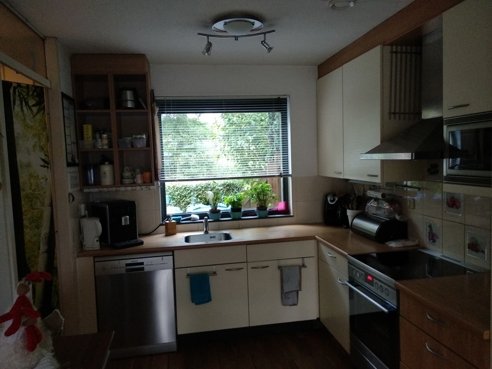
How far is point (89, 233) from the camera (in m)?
2.924
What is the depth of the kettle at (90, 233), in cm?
298.7
